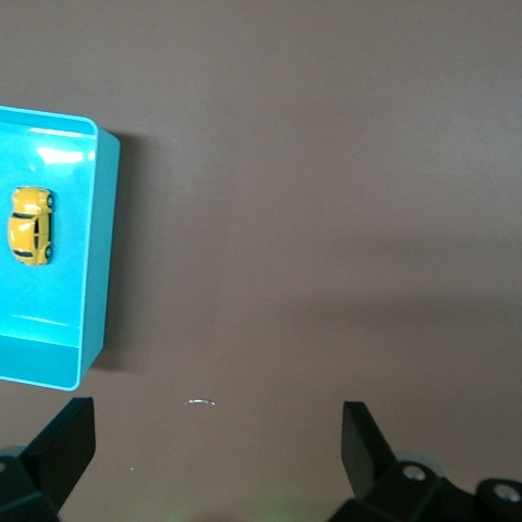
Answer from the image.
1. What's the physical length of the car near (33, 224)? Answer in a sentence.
I'd put the car near (33, 224) at 102 mm.
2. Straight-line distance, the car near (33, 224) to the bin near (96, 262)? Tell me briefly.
Looks like 111 mm.
